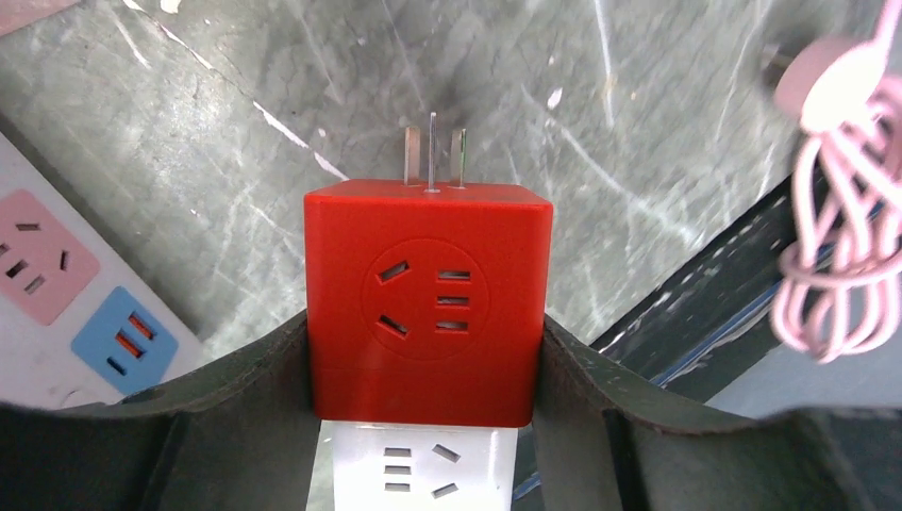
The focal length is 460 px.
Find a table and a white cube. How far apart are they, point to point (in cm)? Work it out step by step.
Table: pixel (638, 106), depth ≈ 20.5 cm
White cube: pixel (414, 464), depth ≈ 13.6 cm
Difference in the image plane ≈ 16.1 cm
Depth difference = 20.5 - 13.6 = 6.9 cm
Distance = √(difference in the image plane² + depth difference²) = √(16.1² + 6.9²) = 17.5 cm
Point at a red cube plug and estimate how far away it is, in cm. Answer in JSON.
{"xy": [428, 287], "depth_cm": 11.4}
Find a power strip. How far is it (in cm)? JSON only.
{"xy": [64, 287], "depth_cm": 14.6}
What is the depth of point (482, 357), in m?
0.12
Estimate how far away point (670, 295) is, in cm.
27.1
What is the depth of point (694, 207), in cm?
24.3
